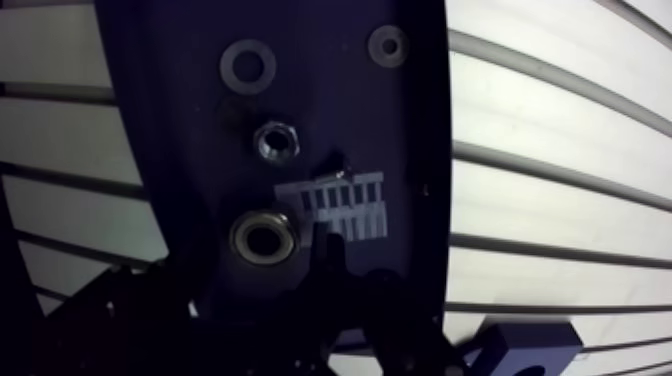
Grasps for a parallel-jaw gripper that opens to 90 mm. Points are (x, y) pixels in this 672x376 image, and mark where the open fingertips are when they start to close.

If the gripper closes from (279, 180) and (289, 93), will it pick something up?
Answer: Yes

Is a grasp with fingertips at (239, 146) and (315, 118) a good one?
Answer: Yes

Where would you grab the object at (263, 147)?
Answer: [[232, 124], [322, 151]]

